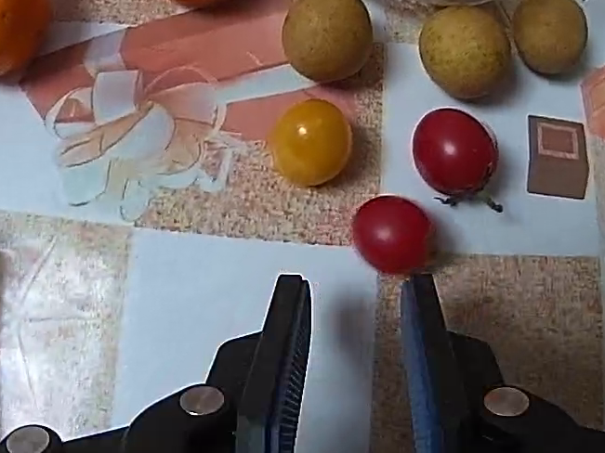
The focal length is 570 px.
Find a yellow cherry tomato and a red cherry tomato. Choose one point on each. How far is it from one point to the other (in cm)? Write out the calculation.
Yellow cherry tomato: at (311, 140), depth: about 14.2 cm
Red cherry tomato: at (388, 228), depth: about 13.7 cm
Offset in the image plane: about 2.8 cm
Depth offset = 14.2 - 13.7 = 0.5 cm
Distance = sqrt(offset in the image plane^2 + depth offset^2) = sqrt(2.8^2 + 0.5^2) = 2.8 cm
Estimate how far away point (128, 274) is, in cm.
14.1
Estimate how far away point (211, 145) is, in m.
0.16
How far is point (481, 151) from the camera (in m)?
0.14
